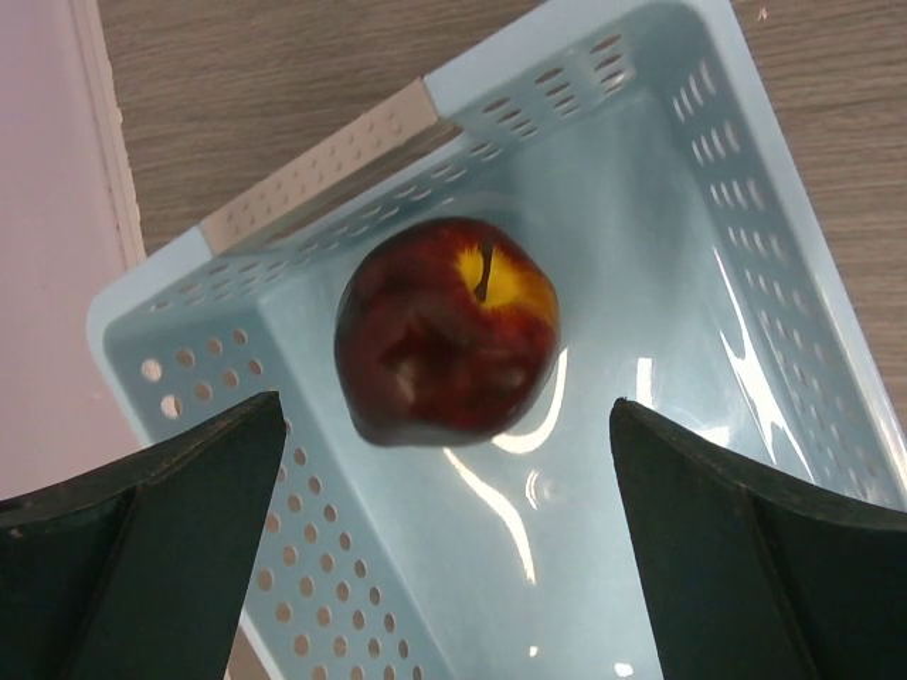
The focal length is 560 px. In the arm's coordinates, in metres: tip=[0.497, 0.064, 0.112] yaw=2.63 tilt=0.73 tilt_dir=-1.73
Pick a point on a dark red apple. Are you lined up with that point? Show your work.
Dark red apple: at (448, 333)
Where the gripper would land, going straight down: (467, 384)
Gap right in the picture ~ -0.005 m
Gap up in the picture ~ 0.015 m
Picture right, in the arm's axes = (cos(yaw), sin(yaw)) = (cos(2.63), sin(2.63)) = (-0.872, 0.490)
Picture up, in the arm's axes = (-sin(yaw), cos(yaw)) = (-0.490, -0.872)
Move = gap right * picture right + gap up * picture up = -0.005 * (-0.872, 0.490) + 0.015 * (-0.490, -0.872) = (-0.003, -0.016) m
Goal = tip + move = (0.497, 0.064) + (-0.003, -0.016) = (0.494, 0.048) m
Distance to move = sqrt((-0.003)**2 + (-0.016)**2) = 0.016 m
Lined up (within 0.02 m)? 0.016 < 0.02, so yes
